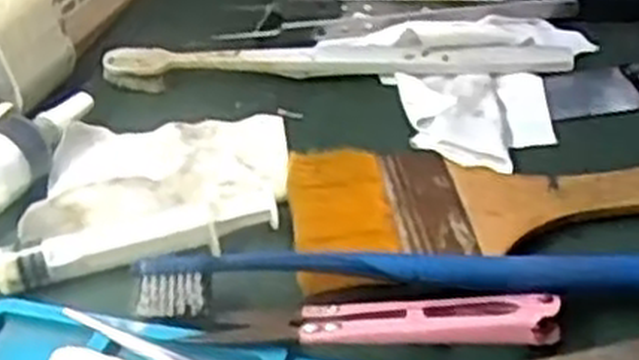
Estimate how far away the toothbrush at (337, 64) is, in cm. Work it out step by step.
Edge pixels: (101, 70), (573, 64)
Real size across the line of sight ≈ 18.7 cm
Size in pixels = √((573 − 101)² + (70 − 64)²) = 472 px
Focal length ≈ 960 px
Distance = focal length × real size ÷ size in pixels = 960 × 18.7 ÷ 472 = 38.0 cm
